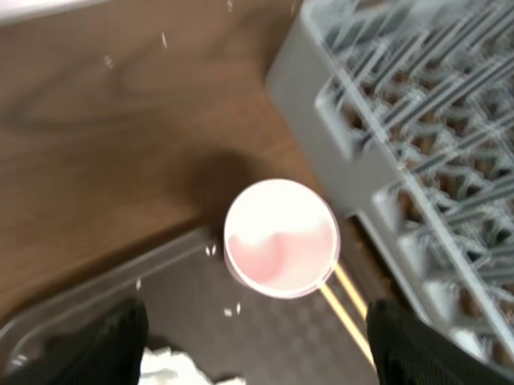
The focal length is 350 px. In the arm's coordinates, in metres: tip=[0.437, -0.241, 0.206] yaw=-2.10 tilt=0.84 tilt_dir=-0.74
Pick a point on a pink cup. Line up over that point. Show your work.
Pink cup: at (283, 241)
Going straight down, the gripper lands at: (201, 320)
Error right in the image ≈ 0.060 m
Error up in the image ≈ 0.062 m
Image right, in the arm's axes = (cos(yaw), sin(yaw)) = (cos(-2.10), sin(-2.10)) = (-0.505, -0.863)
Image up, in the arm's axes = (-sin(yaw), cos(yaw)) = (0.863, -0.505)
Move = error right × image right + error up × image up = 0.060 × (-0.505, -0.863) + 0.062 × (0.863, -0.505) = (0.023, -0.083) m
Target = tip + move = (0.437, -0.241) + (0.023, -0.083) = (0.460, -0.324) m
Length of the move = √(0.023² + (-0.083)²) = 0.086 m
Lined up before the move (within 0.02 m)? 0.086 ≥ 0.02, so no
